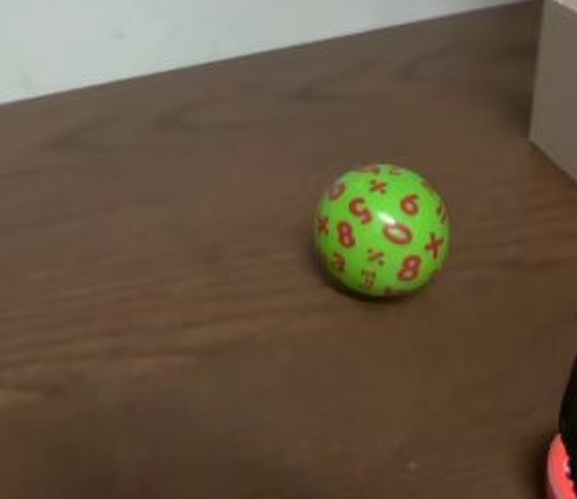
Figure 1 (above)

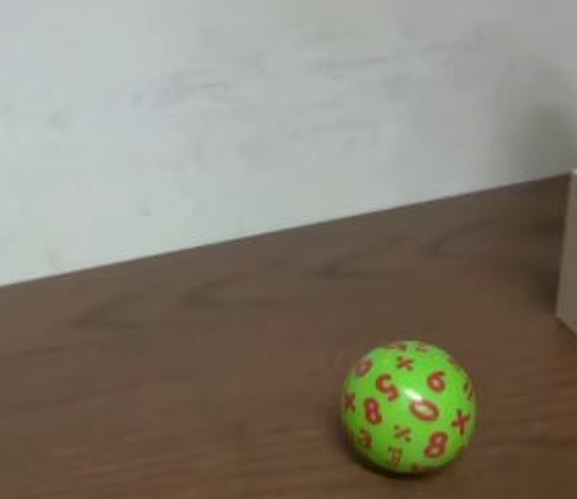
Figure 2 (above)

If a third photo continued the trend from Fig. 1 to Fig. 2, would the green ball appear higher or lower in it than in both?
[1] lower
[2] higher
1
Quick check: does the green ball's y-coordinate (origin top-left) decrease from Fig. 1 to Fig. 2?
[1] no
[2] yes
1
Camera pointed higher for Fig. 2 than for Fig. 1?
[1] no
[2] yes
2
